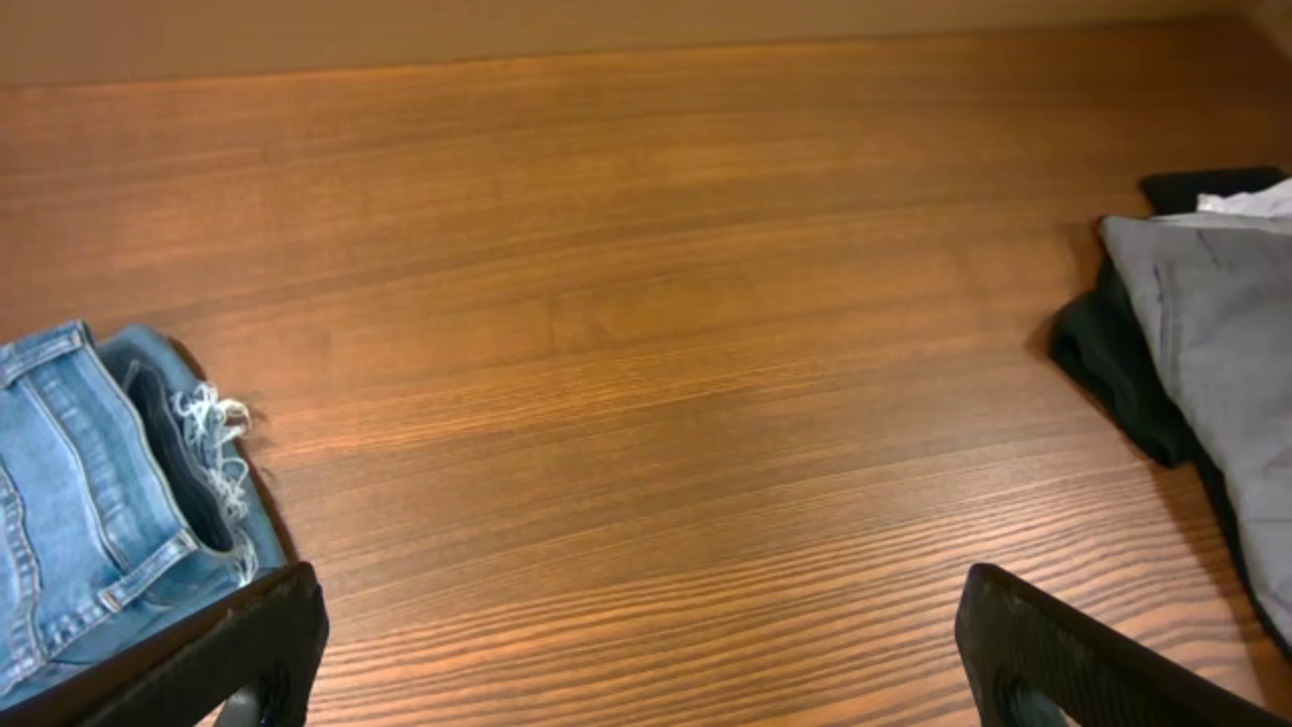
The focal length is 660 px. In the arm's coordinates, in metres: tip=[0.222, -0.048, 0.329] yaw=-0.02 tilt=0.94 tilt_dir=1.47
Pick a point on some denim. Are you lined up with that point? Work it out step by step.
Denim: at (136, 532)
Where the gripper would land if lowered vertically: (583, 676)
Gap right in the image ≈ -0.244 m
Gap up in the image ≈ 0.064 m
Image right, in the arm's axes = (cos(yaw), sin(yaw)) = (cos(-0.02), sin(-0.02)) = (1.000, -0.020)
Image up, in the arm's axes = (-sin(yaw), cos(yaw)) = (0.020, 1.000)
Move = gap right × image right + gap up × image up = -0.244 × (1.000, -0.020) + 0.064 × (0.020, 1.000) = (-0.243, 0.069) m
Target = tip + move = (0.222, -0.048) + (-0.243, 0.069) = (-0.021, 0.021) m
Length of the move = √((-0.243)² + 0.069²) = 0.253 m
Lined up (within 0.02 m)? 0.253 ≥ 0.02, so no
